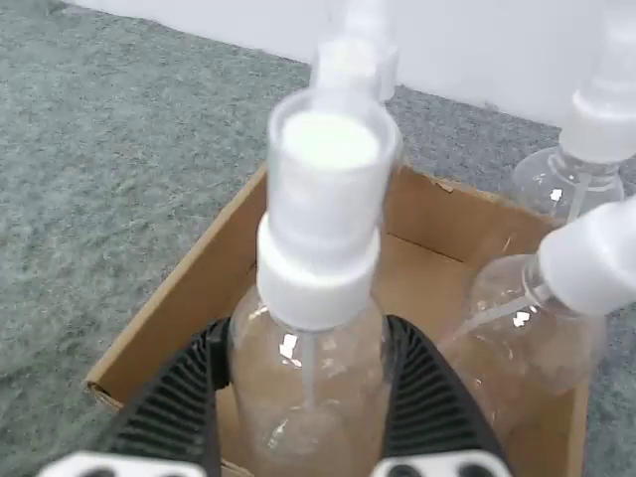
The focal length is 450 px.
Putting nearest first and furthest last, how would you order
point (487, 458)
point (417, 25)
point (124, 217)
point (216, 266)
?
point (487, 458)
point (216, 266)
point (124, 217)
point (417, 25)

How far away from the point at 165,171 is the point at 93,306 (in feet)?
0.302

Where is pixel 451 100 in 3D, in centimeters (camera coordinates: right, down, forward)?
(9.9, -11.1, 35.9)

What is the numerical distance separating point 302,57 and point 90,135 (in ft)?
0.553

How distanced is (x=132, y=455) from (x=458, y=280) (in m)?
0.191

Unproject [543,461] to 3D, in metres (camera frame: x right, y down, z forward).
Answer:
(0.075, 0.077, 0.157)

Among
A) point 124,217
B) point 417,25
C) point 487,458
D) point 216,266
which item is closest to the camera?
point 487,458

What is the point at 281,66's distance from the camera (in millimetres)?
350

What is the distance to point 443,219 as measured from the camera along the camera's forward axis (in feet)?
0.753

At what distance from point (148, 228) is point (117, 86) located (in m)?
0.132

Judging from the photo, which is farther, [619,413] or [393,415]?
[619,413]

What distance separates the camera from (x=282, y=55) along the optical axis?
35.7 cm

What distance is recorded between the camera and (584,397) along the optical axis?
15.6cm

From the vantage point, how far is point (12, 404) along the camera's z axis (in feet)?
0.621

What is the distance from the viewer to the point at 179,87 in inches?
12.61

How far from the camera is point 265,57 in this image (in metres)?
0.356

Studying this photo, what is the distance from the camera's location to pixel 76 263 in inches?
9.05

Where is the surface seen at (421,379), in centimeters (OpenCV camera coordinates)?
(2.1, 3.1, 10.0)

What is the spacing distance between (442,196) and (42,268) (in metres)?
0.204

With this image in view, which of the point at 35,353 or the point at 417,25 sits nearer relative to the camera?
the point at 35,353

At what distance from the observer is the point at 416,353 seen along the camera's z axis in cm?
10.8

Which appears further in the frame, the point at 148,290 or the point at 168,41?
the point at 168,41

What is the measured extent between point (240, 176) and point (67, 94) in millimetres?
142
